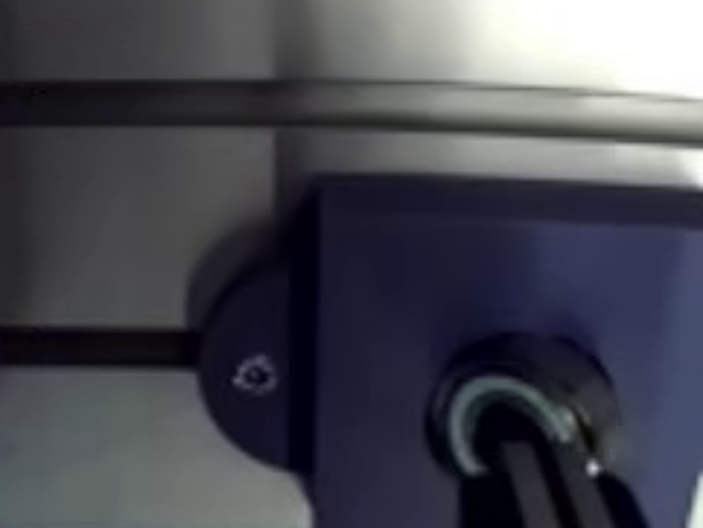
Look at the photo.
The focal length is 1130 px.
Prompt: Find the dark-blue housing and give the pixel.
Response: (395, 316)

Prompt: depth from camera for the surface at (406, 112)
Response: 20.9 cm.

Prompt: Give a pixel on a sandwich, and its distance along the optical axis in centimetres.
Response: I don't see a sandwich.

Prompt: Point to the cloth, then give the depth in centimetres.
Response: I can't find the cloth in this picture.

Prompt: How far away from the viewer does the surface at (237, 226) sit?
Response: It's about 21.2 cm away.

